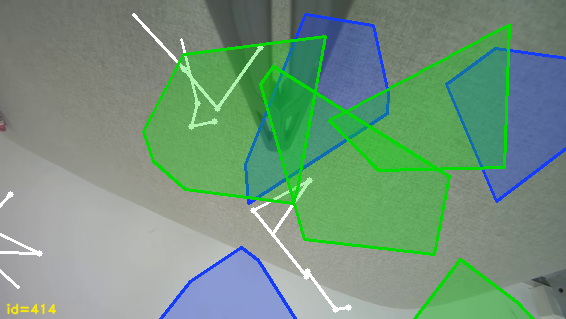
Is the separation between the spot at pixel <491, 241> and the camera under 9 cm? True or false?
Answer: False
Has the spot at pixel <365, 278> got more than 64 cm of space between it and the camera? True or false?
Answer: False
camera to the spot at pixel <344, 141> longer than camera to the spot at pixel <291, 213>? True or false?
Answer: False
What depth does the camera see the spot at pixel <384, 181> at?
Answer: Approx. 17.7 cm
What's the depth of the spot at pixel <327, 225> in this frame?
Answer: Approx. 23.5 cm
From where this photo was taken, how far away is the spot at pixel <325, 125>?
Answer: Approx. 16.2 cm
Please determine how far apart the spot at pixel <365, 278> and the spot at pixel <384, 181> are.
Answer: Approx. 21.2 cm
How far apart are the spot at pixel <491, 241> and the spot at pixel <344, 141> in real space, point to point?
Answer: Approx. 17.4 cm
